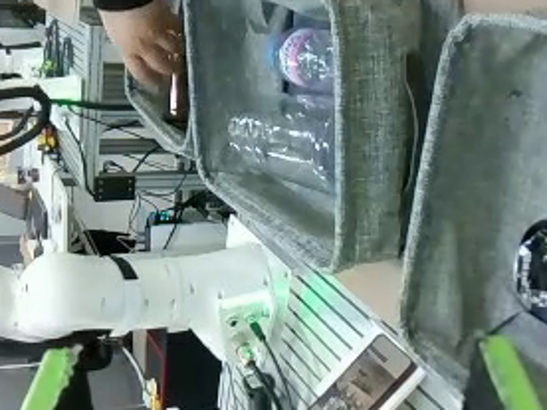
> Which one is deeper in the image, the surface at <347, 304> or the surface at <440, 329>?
surface at <347, 304>
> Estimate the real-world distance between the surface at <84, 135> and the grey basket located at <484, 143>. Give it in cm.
219.5
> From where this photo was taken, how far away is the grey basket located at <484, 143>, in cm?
44.2
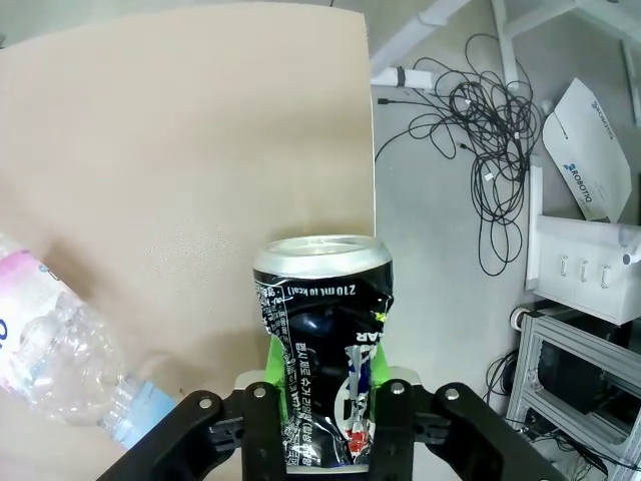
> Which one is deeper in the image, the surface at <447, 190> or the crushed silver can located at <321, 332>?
surface at <447, 190>
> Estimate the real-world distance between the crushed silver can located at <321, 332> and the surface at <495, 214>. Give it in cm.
122.7
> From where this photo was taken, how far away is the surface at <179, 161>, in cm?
14.7
